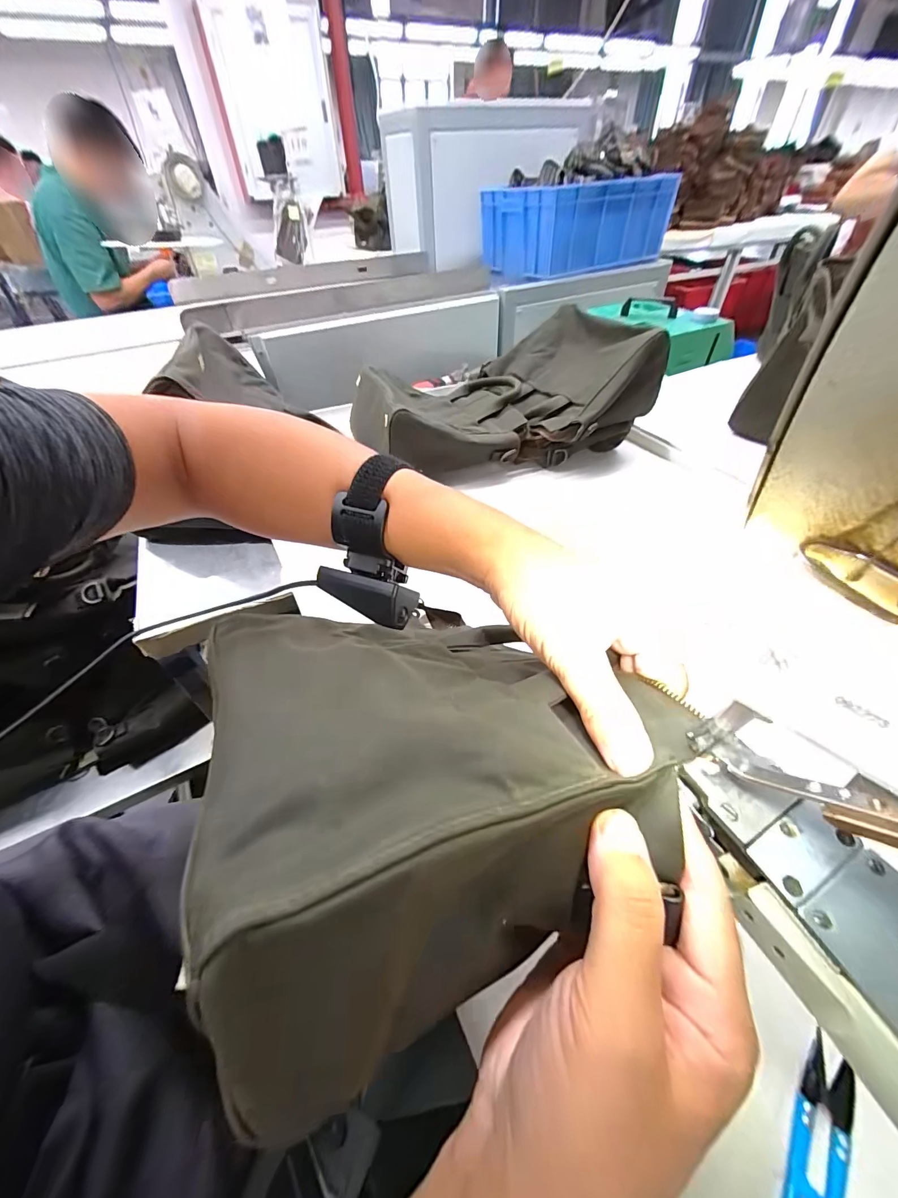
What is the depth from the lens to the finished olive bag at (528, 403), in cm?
63.8
